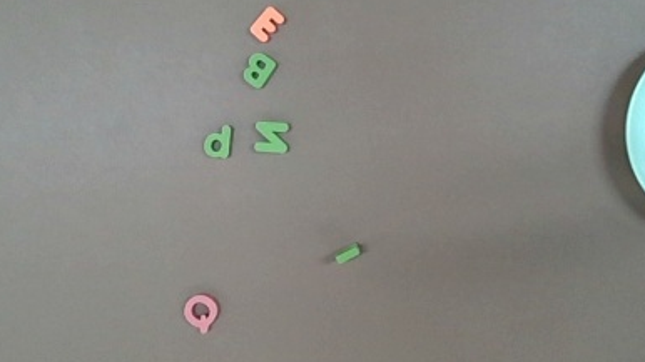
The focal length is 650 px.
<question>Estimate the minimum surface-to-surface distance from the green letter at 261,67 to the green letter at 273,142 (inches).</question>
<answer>1.4</answer>
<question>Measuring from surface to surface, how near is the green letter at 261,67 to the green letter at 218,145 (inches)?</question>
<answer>1.8</answer>
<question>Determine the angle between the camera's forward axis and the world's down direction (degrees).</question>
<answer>4</answer>
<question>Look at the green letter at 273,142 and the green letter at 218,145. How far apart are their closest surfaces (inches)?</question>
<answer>0.9</answer>
